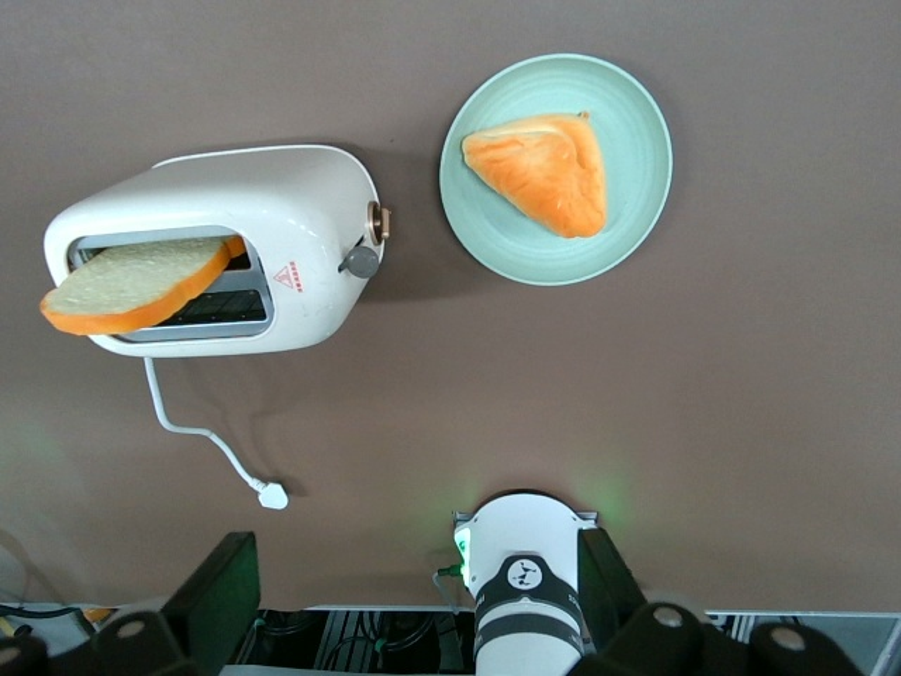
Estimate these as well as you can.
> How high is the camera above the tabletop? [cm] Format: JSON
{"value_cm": 50.4}
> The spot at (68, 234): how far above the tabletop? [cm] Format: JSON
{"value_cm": 16.0}
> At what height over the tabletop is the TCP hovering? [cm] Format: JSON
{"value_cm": 39.8}
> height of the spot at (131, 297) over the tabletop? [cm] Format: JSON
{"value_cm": 21.1}
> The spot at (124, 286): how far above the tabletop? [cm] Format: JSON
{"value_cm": 19.9}
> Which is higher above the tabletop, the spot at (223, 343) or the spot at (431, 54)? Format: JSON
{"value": "spot at (223, 343)"}
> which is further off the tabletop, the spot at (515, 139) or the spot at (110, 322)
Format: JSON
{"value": "spot at (110, 322)"}
